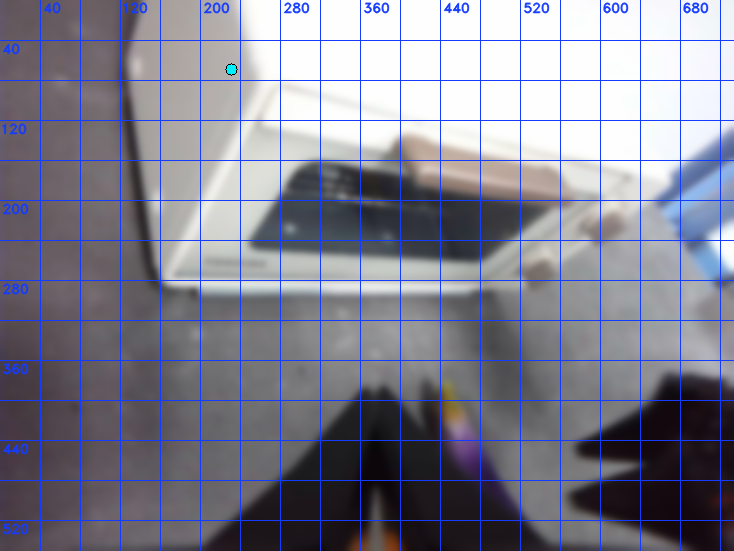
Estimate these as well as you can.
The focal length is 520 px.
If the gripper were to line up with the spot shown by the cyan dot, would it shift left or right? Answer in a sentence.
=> In this image, the spot shown by the cyan dot sits on the gripper's left.
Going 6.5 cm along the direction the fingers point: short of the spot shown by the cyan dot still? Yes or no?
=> Yes
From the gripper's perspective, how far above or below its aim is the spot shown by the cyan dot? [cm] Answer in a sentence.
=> The vertical component of the spot shown by the cyan dot's offset from the gripper axis, in the wrist image, is 7.6 cm up.
